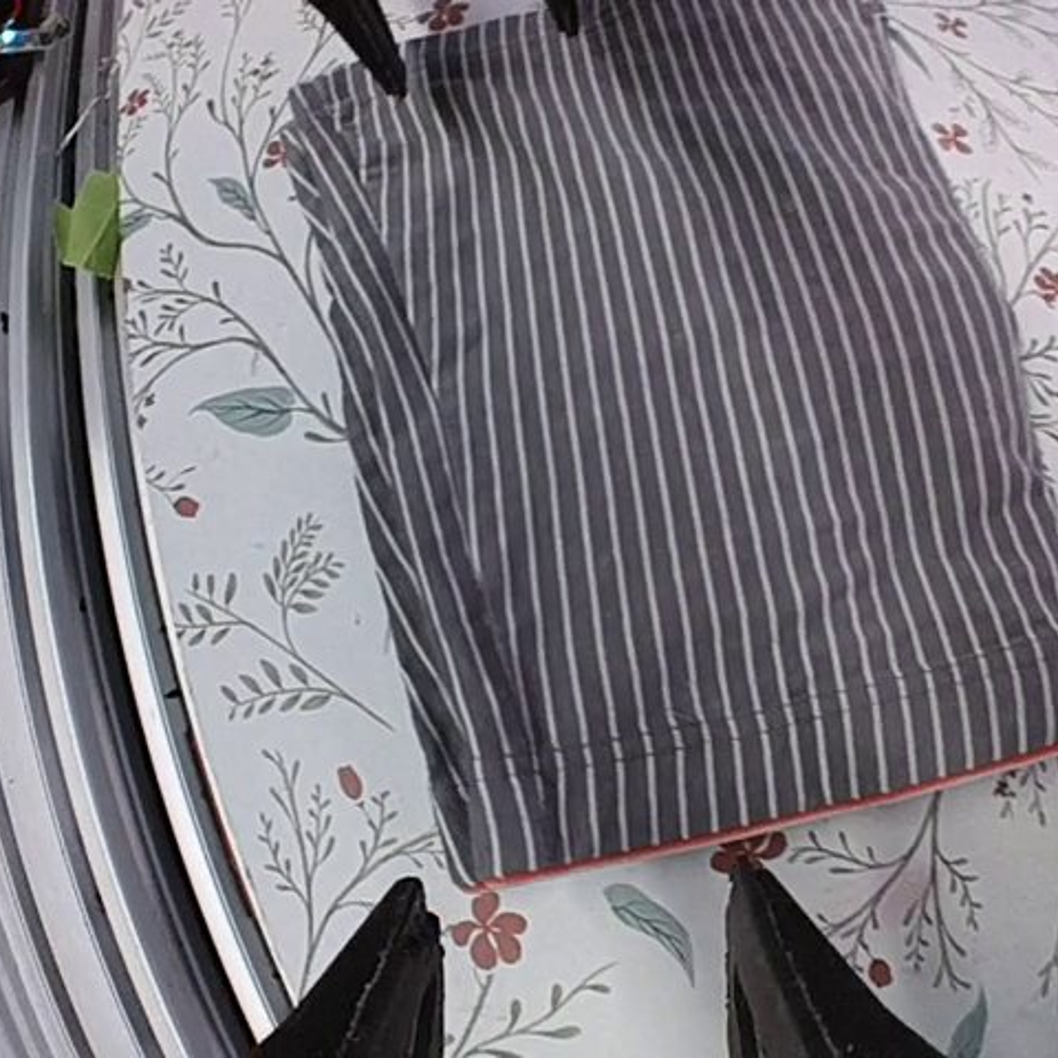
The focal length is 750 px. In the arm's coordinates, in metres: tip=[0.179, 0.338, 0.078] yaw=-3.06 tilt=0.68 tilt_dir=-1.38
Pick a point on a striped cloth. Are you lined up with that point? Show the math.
Striped cloth: pixel (708, 505)
Where the gripper would land if lowered straight down: (606, 832)
Error right in the image: about 0.026 m
Error up in the image: about 0.074 m
Image right, in the arm's axes = (cos(yaw), sin(yaw)) = (cos(-3.06), sin(-3.06)) = (-0.997, -0.082)
Image up, in the arm's axes = (-sin(yaw), cos(yaw)) = (0.082, -0.997)
Move = error right * image right + error up * image up = 0.026 * (-0.997, -0.082) + 0.074 * (0.082, -0.997) = (-0.020, -0.076) m
New position = tip + move = (0.179, 0.338) + (-0.020, -0.076) = (0.159, 0.262) m
Distance to move = sqrt((-0.020)^2 + (-0.076)^2) = 0.079 m
Lined up (within 0.02 m)? 0.079 >= 0.02, so no
